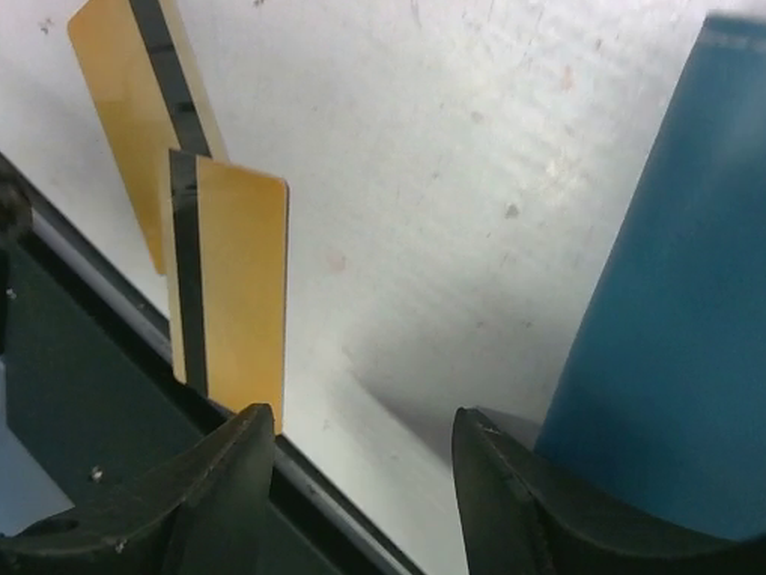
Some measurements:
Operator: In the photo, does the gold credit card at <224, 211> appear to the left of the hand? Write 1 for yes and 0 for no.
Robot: 1
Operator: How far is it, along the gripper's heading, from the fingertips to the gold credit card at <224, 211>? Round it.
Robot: 6 centimeters
